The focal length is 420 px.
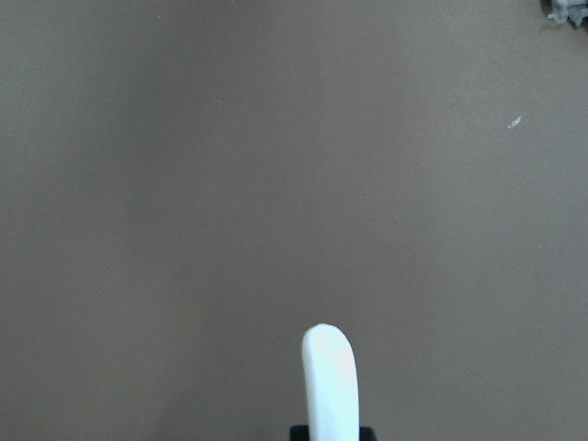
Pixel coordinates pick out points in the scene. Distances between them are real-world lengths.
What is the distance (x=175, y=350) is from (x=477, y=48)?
286 mm

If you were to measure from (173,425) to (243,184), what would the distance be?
0.530 ft

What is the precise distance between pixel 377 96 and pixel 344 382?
0.210 m

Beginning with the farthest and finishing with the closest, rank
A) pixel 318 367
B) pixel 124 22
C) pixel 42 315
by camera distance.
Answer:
1. pixel 124 22
2. pixel 42 315
3. pixel 318 367

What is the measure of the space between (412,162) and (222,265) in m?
0.143

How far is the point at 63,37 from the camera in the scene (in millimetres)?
345

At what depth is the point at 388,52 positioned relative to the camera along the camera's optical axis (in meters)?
0.298

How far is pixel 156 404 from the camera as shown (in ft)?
0.887

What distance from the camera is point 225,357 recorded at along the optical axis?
0.270m

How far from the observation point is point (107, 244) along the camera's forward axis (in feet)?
0.982

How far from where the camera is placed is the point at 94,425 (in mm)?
273

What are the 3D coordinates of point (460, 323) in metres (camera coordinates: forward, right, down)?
(0.254, 0.099, 0.063)

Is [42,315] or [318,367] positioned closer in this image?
[318,367]

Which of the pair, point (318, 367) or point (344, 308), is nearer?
point (318, 367)

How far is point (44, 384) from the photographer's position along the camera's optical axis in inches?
11.19

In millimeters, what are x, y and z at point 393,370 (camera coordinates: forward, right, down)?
(254, 59, 91)

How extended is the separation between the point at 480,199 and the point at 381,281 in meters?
0.081

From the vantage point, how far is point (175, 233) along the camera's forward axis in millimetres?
293

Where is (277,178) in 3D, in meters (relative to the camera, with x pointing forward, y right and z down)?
(0.291, -0.012, -0.028)

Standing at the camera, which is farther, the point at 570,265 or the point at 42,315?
the point at 42,315

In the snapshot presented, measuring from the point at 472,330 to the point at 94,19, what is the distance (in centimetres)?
36.4

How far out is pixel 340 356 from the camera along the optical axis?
14.3 cm

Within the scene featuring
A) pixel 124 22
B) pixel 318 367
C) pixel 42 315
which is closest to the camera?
pixel 318 367
